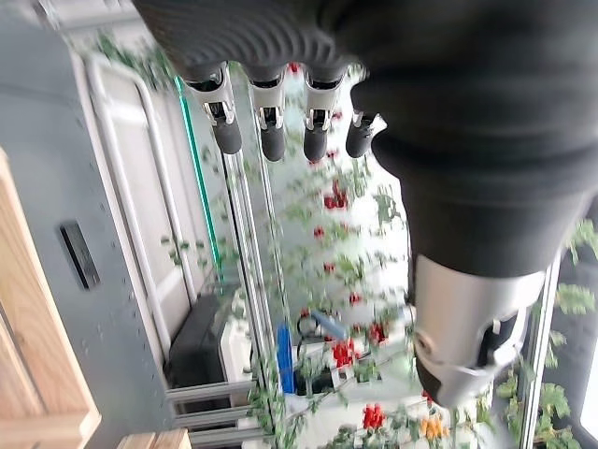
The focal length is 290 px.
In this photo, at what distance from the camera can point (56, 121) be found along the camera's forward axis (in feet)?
1.783

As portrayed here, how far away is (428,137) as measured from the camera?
62 millimetres

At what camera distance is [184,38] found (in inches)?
2.83

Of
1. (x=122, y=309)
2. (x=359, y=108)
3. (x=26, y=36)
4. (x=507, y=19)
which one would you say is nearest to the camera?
(x=507, y=19)

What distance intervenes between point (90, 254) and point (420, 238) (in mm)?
698

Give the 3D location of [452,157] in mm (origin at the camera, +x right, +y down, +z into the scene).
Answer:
(30, -17, 61)

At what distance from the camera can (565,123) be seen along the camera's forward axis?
51 millimetres

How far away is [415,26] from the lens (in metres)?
0.050

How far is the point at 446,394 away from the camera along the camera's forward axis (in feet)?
0.360

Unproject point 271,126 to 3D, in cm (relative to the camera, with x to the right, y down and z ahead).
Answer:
(-2.0, -6.7, 17.2)

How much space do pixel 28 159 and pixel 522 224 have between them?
26.08 inches

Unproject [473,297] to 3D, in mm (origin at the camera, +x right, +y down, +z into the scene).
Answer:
(46, 16, 80)

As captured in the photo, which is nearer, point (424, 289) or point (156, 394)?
point (424, 289)

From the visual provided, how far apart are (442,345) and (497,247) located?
0.143ft

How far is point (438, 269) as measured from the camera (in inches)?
3.24

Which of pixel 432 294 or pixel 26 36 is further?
pixel 26 36

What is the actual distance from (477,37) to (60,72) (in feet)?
2.557

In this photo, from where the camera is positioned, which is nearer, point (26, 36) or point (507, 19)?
point (507, 19)

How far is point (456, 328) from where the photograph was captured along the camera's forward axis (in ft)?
0.293

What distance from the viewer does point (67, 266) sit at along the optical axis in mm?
539

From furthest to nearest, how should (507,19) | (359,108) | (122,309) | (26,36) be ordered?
(122,309) → (26,36) → (359,108) → (507,19)

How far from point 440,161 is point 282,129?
0.135m

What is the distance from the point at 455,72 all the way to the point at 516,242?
40 mm
